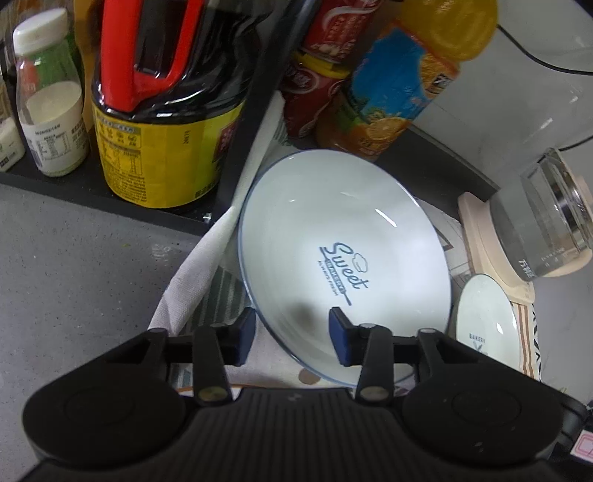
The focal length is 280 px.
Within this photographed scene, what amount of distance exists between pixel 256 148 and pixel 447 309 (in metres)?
0.213

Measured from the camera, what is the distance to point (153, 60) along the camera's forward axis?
3.62 inches

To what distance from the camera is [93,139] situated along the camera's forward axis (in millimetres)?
160

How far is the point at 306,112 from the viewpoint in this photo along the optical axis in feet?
0.828

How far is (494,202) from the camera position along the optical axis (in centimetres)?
31.1

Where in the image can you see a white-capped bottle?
(48, 93)

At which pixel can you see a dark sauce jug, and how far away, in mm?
(166, 111), 108 mm

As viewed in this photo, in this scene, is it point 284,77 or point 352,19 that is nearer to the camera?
point 352,19

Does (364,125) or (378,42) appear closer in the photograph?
(378,42)

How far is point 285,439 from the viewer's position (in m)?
0.045

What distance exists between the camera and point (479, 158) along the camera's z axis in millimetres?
363

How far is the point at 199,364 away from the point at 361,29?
0.865ft

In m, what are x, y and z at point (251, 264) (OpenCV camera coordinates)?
(-0.027, 0.012, 0.173)

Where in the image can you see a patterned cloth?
[192,289]

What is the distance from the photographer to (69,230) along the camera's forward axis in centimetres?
15.8

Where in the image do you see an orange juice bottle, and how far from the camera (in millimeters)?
(400,85), 195 millimeters

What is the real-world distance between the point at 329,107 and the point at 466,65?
191mm

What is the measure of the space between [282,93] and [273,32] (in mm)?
179

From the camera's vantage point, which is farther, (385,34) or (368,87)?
(368,87)

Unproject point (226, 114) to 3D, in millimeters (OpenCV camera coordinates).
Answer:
(-35, -69, 129)

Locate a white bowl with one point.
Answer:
[345, 252]

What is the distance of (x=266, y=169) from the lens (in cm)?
19.7
